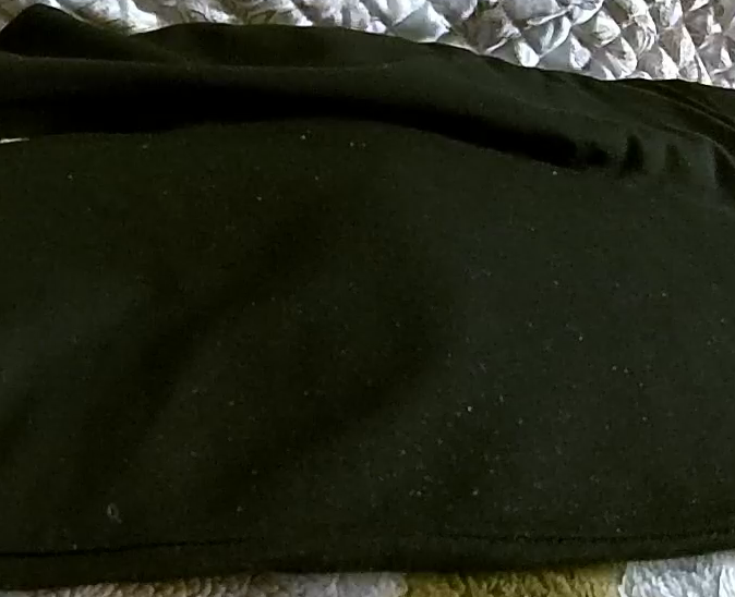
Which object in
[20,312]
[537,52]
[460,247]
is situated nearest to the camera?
[20,312]

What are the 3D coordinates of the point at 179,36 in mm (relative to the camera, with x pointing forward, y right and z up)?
(351, -97, 154)

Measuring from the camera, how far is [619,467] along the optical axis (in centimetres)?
14.1

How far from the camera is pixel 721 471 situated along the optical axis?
5.84 inches

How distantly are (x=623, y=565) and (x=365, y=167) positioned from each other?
0.15 meters

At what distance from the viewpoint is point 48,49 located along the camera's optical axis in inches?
12.43

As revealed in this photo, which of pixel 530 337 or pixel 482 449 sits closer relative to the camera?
pixel 482 449

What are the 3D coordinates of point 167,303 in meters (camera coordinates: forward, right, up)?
(0.164, -0.050, 0.000)

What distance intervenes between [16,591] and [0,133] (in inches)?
7.94

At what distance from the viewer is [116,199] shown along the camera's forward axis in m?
0.20

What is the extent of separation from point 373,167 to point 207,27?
19.7 cm

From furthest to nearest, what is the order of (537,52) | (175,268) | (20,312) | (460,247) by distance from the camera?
(537,52), (460,247), (175,268), (20,312)

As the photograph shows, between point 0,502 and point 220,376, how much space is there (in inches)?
2.18

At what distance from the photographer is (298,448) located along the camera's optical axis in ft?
0.43

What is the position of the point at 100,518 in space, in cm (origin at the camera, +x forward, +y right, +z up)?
(11.4, -5.0, -4.0)

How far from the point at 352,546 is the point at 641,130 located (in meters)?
0.27

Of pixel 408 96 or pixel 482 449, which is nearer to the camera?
pixel 482 449

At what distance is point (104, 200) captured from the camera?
19.5 centimetres

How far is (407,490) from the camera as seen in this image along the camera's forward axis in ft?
0.41

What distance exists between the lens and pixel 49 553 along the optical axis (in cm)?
10.7

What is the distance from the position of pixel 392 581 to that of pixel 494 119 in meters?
0.21

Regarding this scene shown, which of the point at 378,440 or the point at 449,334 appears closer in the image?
the point at 378,440

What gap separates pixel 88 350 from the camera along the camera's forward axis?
0.485 ft
